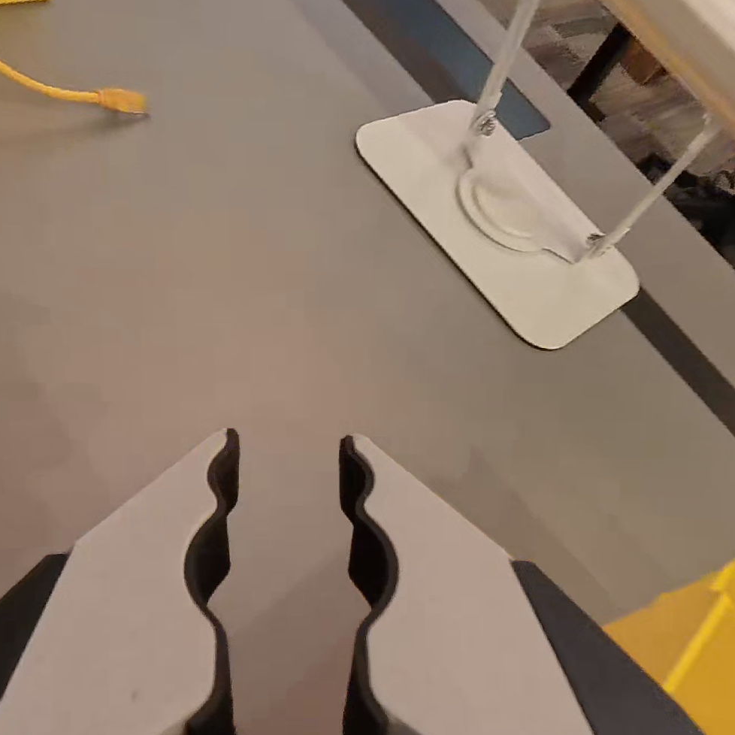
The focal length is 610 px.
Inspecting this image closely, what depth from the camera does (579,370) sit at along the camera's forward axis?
0.469 m

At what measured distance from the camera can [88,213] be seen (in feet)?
1.179

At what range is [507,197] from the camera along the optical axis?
0.536 metres

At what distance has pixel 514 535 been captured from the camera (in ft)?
1.169

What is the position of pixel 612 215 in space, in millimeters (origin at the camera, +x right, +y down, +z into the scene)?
(211, -121, 610)

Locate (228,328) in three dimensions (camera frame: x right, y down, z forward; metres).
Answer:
(-0.082, -0.018, 0.354)

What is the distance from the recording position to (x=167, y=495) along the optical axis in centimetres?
10.2

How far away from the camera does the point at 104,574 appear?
0.081 meters

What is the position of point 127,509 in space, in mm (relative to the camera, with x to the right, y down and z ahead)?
(-41, 25, 97)

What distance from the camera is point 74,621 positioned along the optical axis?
2.82 inches

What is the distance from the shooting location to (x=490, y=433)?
0.395 meters

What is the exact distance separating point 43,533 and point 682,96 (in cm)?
315.0

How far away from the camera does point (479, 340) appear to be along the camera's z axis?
0.443m
